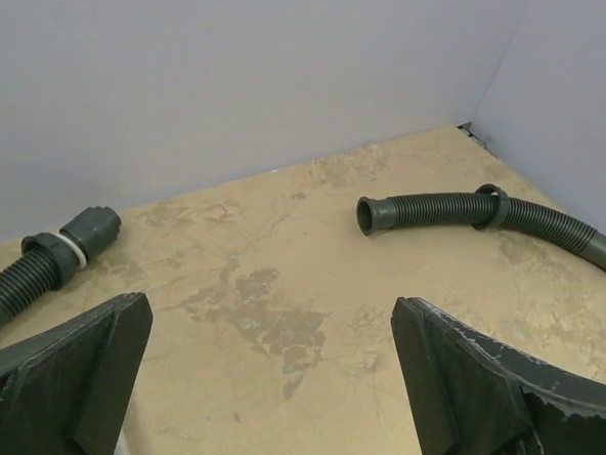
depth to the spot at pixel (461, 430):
3.8 in
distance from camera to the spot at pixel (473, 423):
3.5 in
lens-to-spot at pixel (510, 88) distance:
32.7 in
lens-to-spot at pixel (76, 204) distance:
22.2 in
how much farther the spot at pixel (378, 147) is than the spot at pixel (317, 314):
10.2 in
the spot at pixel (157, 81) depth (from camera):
20.0 in
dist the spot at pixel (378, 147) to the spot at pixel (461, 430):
28.9 in
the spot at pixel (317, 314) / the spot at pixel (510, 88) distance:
23.4 in
